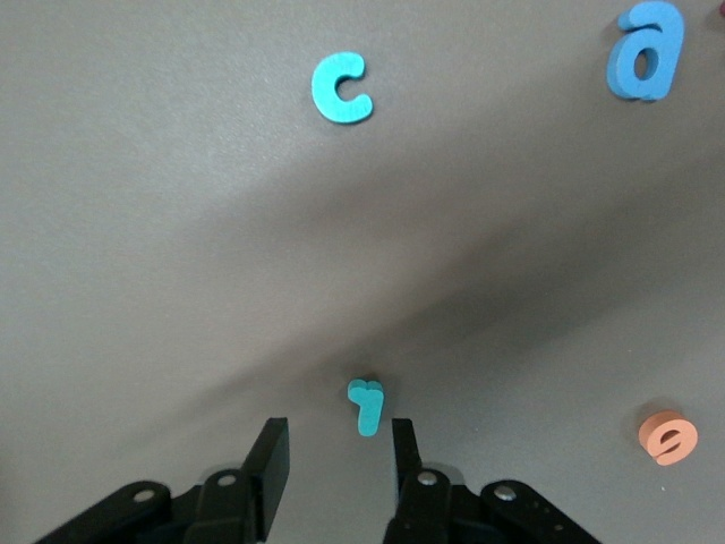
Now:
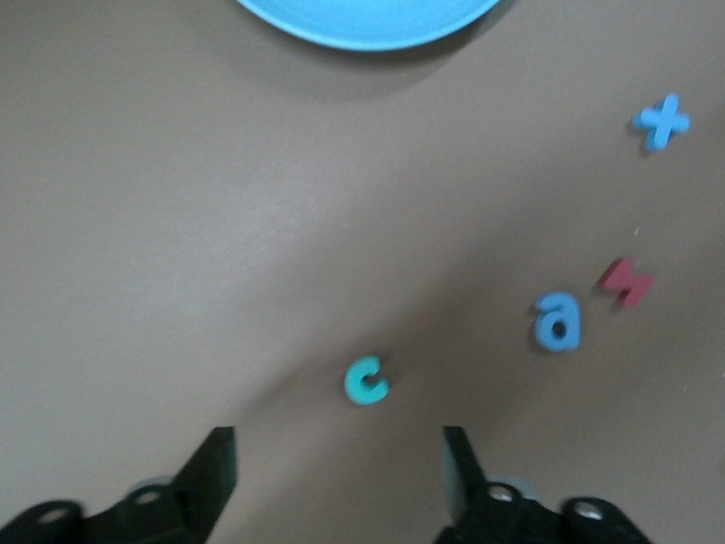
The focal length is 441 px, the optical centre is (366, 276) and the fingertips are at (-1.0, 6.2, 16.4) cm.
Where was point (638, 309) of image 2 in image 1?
out of view
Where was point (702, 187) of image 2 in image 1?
out of view
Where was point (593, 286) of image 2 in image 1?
[708, 13]
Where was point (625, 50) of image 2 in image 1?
out of view
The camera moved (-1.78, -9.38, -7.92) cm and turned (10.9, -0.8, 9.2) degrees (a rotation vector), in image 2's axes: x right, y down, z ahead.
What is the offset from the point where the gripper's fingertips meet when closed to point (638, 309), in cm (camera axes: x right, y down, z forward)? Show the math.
In image 1: out of view, so can't triangulate
Depth ≈ 26.4 cm
Right of the camera ≈ 16.5 cm
Down from the camera ≈ 2.0 cm
From the fingertips = (right, down, depth) - fingertips = (16.5, 2.0, 26.4) - (-1.0, 6.2, 16.4) = (17.5, -4.2, 10.0) cm
Is that point where the fingertips would close? no
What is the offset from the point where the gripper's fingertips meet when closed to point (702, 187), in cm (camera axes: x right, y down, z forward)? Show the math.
In image 1: out of view, so can't triangulate
Depth ≈ 26.1 cm
Right of the camera ≈ 20.2 cm
Down from the camera ≈ -5.4 cm
From the fingertips = (right, down, depth) - fingertips = (20.2, -5.4, 26.1) - (-1.0, 6.2, 16.4) = (21.2, -11.6, 9.7) cm
Is that point where the fingertips would close? no
